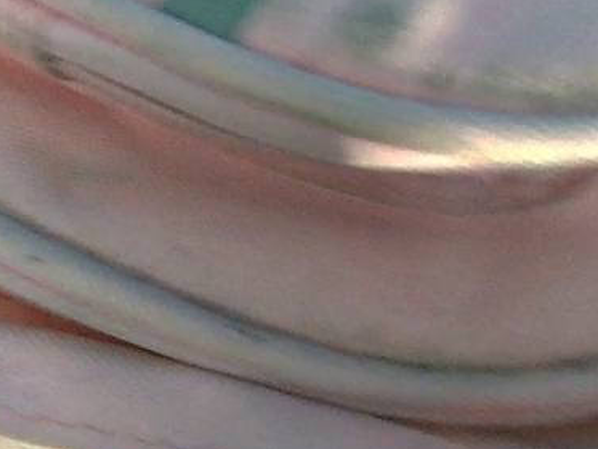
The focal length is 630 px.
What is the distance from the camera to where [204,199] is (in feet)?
0.281

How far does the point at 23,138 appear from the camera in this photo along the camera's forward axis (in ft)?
0.276

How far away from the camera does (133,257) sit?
3.30 inches

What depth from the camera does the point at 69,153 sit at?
8.5 cm

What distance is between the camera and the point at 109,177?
0.085 metres

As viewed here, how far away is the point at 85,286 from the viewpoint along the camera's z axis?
8.1 cm

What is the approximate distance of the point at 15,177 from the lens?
83mm

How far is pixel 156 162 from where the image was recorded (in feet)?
0.280
